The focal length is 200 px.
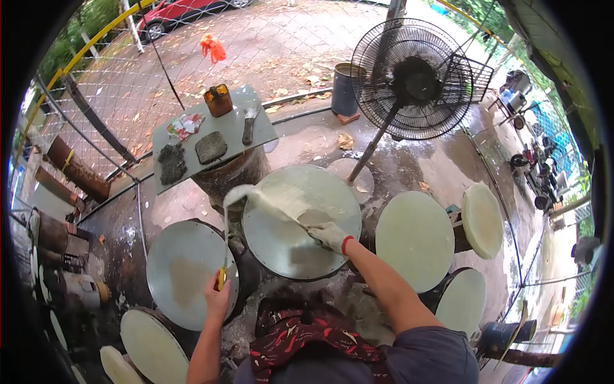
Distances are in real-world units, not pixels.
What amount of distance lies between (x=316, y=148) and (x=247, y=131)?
114.8cm

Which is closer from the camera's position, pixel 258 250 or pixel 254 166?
pixel 258 250

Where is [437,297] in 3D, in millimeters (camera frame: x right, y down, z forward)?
(533, 422, 601)

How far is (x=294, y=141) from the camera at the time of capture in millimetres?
1719

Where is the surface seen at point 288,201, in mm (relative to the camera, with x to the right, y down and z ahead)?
(-68, 21, 645)

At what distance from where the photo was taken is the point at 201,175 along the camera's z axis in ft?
1.988

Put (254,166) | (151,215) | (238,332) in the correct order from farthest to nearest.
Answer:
1. (151,215)
2. (238,332)
3. (254,166)

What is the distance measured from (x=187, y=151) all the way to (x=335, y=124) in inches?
60.98

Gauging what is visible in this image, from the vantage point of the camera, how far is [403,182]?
1709 mm

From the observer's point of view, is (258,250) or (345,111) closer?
(258,250)

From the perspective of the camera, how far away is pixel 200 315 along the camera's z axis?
0.470 metres

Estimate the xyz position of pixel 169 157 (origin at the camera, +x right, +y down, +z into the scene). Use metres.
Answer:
(-0.493, -0.133, 0.559)

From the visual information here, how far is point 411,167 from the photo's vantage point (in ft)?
5.871

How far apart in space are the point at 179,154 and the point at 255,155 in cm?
29.0

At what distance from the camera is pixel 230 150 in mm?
606

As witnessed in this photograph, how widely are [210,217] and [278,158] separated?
29.42 inches

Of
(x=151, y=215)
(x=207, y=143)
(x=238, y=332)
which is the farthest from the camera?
(x=151, y=215)

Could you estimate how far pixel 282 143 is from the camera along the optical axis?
1684mm

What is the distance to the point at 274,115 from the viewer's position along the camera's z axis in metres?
1.810

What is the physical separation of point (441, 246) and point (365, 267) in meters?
0.472

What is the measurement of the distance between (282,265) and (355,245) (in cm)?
23.8

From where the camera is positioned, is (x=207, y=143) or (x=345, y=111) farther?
(x=345, y=111)

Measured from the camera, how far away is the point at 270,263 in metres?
0.581
